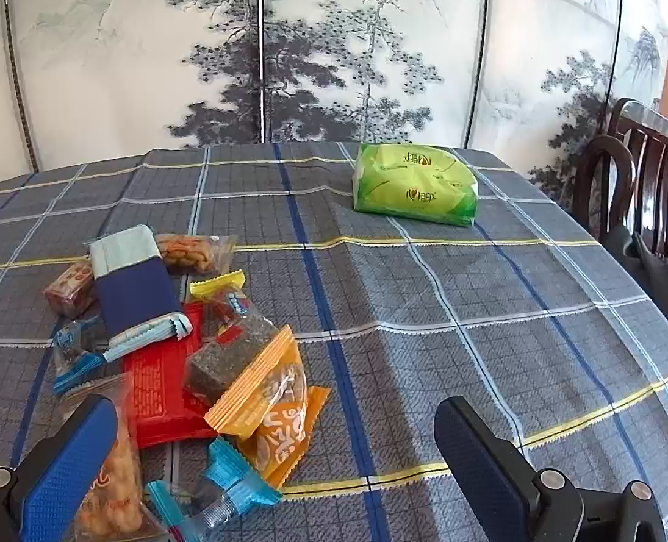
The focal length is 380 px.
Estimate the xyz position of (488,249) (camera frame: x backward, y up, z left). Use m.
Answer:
(-0.378, 0.024, -0.167)

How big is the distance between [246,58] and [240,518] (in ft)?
2.240

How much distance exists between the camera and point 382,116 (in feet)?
2.454

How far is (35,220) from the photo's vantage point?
354 millimetres

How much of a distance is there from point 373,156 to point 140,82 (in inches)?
19.05

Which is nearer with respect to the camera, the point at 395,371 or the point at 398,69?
the point at 395,371

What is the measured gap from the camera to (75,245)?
12.48 inches

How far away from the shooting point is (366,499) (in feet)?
0.559

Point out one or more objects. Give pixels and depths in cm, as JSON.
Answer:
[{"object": "table", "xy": [485, 338], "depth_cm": 27.4}, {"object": "green tissue pack", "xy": [416, 186], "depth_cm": 38.2}, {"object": "red packet", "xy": [157, 394], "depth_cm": 19.0}, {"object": "painted folding screen", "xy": [261, 27], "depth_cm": 56.2}]

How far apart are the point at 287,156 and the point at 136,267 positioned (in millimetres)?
332

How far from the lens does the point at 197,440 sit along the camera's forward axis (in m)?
0.186

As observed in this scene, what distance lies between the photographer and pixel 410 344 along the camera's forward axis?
260 mm

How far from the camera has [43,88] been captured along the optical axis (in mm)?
502

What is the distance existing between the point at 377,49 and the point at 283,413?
710 mm

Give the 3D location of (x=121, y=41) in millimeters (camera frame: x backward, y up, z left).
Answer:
(-505, 427, 363)

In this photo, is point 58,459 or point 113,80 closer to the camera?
point 58,459

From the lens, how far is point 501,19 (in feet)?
2.191

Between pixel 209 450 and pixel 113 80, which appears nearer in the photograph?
pixel 209 450
